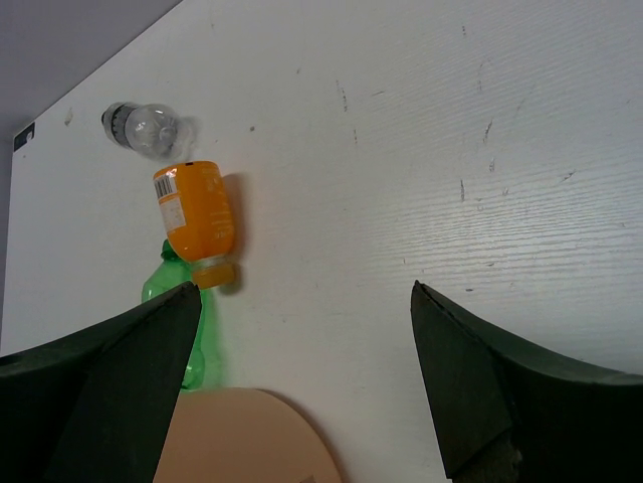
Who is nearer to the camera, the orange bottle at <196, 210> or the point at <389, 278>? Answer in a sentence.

That's the point at <389, 278>.

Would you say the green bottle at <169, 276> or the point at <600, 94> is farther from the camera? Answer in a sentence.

The green bottle at <169, 276> is the farther one.

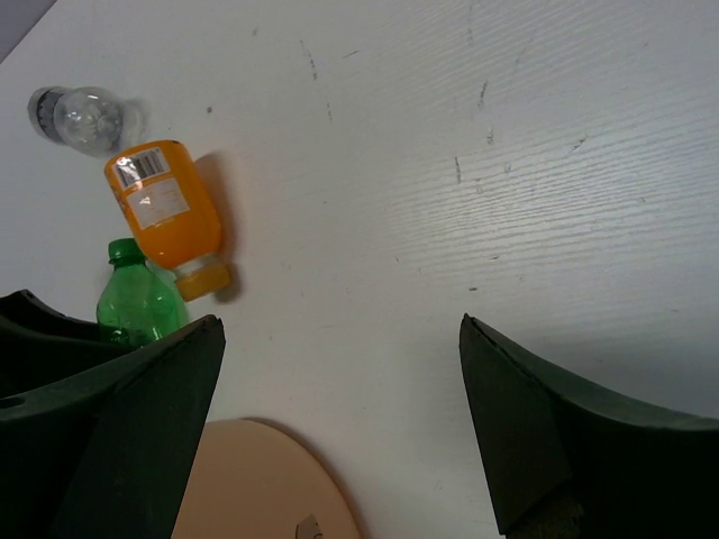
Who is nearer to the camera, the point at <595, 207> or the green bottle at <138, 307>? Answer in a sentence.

That's the point at <595, 207>.

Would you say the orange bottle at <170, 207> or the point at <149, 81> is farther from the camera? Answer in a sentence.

The point at <149, 81> is the farther one.

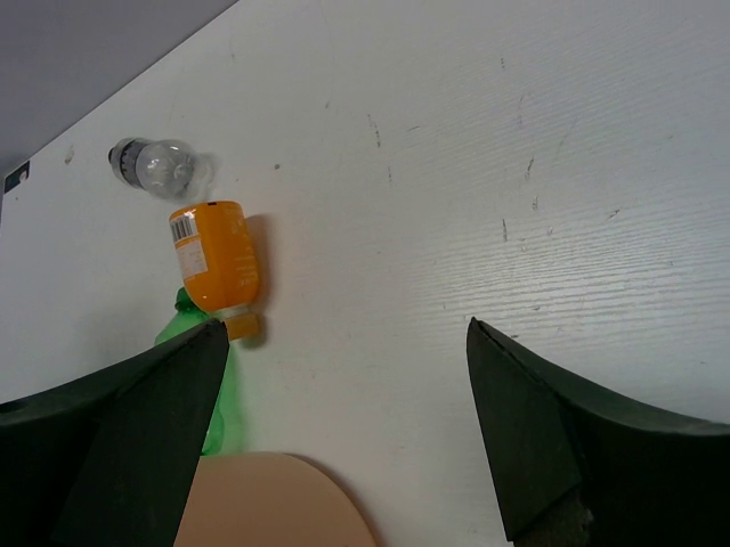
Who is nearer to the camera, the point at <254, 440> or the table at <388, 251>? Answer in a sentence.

That's the table at <388, 251>.

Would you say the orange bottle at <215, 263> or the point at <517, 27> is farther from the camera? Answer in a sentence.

The orange bottle at <215, 263> is the farther one.

